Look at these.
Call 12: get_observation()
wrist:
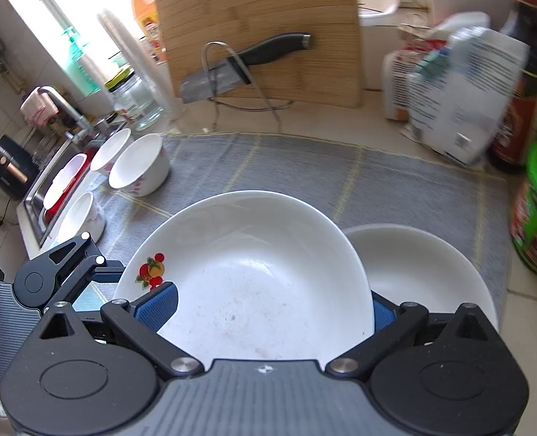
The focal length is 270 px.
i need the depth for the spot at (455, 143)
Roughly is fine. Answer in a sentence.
As far as I can tell, the spot at (455, 143) is 218 millimetres from the camera.
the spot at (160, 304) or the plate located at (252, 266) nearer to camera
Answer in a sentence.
Looking at the spot at (160, 304) and the plate located at (252, 266), the camera sits closer to the spot at (160, 304).
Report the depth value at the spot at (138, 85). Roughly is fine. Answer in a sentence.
From the lens, the spot at (138, 85) is about 506 millimetres away.
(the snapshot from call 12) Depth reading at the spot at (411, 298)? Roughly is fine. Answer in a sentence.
The spot at (411, 298) is at a depth of 194 millimetres.
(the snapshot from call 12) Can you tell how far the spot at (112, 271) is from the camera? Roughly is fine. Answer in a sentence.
The z-distance from the camera to the spot at (112, 271) is 177 millimetres.
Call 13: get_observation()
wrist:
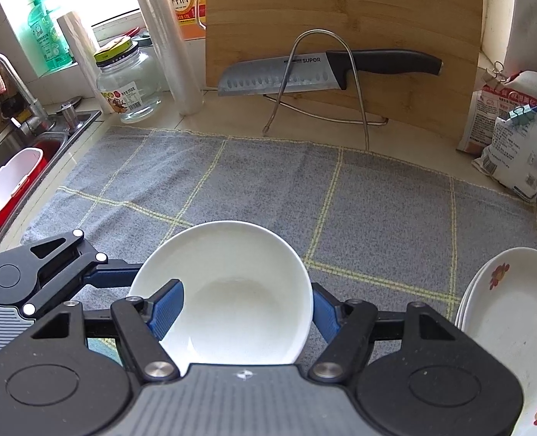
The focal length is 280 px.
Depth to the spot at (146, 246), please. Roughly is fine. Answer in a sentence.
The spot at (146, 246) sits 298 millimetres from the camera.
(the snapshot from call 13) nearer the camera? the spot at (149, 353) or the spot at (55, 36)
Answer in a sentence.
Of the spot at (149, 353) and the spot at (55, 36), the lower depth value goes to the spot at (149, 353).
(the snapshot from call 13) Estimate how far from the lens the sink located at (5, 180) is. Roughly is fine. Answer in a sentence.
The z-distance from the camera to the sink located at (5, 180) is 475 millimetres.
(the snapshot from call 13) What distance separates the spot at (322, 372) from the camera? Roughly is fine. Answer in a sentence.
The z-distance from the camera to the spot at (322, 372) is 56 millimetres.
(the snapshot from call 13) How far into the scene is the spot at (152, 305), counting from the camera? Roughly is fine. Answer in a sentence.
The range from the camera to the spot at (152, 305) is 97 millimetres.
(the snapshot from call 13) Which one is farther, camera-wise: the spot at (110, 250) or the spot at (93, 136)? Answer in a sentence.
Given the spot at (110, 250) and the spot at (93, 136), the farther one from the lens is the spot at (93, 136).
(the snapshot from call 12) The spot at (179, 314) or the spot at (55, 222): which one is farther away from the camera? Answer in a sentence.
Seen from the camera, of the spot at (179, 314) and the spot at (55, 222) the further one is the spot at (55, 222).
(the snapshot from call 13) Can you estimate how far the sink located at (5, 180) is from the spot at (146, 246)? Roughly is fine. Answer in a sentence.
In the real scene, the spot at (146, 246) and the sink located at (5, 180) are separated by 557 millimetres, point to point.
